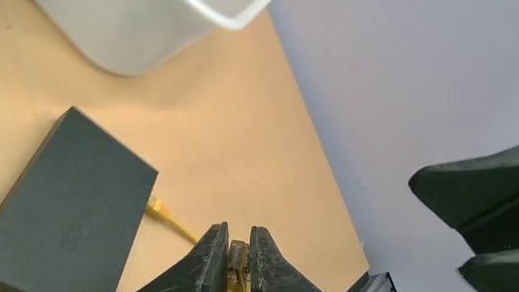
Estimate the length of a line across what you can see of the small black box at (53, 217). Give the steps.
True size ≈ 9.9 cm
Edges: (12, 190), (123, 265)
Apparent size = √((123 − 12)² + (265 − 190)²) = 134 px
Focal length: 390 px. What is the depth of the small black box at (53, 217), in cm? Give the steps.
Depth = focal length × true size ÷ apparent size = 390 × 9.9 ÷ 134 = 28.8 cm
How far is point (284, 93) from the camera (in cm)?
76.0
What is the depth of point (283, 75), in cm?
78.7
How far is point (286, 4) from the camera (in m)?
0.858
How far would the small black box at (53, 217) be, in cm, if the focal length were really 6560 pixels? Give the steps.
Depth = focal length × true size ÷ apparent size = 6560 × 9.9 ÷ 134 = 484.7 cm
